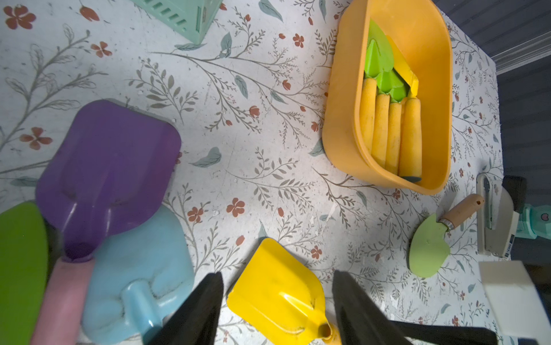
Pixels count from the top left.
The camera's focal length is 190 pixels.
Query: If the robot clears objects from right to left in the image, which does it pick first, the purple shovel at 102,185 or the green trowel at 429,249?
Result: the green trowel
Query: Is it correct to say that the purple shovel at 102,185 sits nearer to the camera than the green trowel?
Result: yes
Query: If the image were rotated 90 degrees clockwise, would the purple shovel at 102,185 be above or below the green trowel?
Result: above
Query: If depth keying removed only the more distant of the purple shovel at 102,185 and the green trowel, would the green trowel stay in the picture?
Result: no
